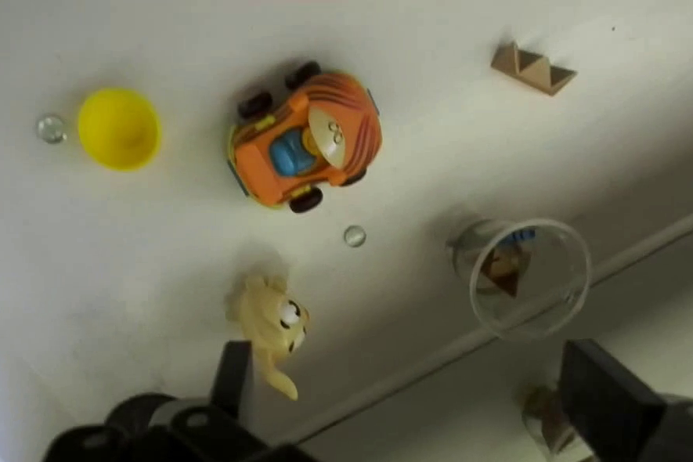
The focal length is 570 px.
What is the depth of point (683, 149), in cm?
53.4
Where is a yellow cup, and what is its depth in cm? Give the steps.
Pixel: (120, 130)
Edge pixels: (77, 129), (161, 129)
Apparent size = 161 - 77 = 84 px
Physical size ≈ 6.2 cm
Distance = focal length * physical size / apparent size = 570 * 6.2 / 84 = 42.1 cm
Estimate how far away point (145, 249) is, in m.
0.495
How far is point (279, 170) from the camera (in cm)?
43.5
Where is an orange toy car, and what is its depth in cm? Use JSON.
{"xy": [306, 141], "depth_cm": 42.5}
